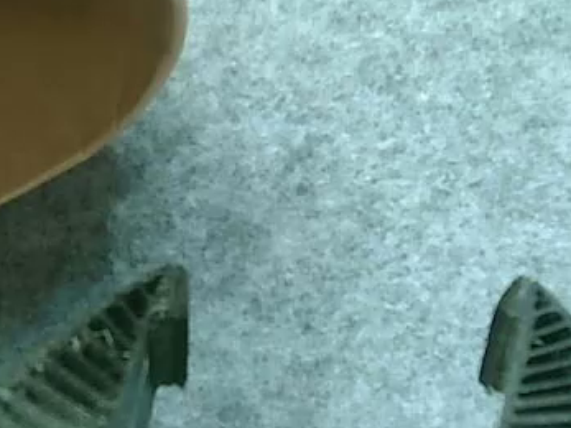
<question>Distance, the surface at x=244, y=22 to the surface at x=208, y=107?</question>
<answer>0.02 m</answer>
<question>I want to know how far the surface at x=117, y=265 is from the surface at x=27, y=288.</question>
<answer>0.02 m</answer>
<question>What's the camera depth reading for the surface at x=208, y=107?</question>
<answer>0.15 m</answer>
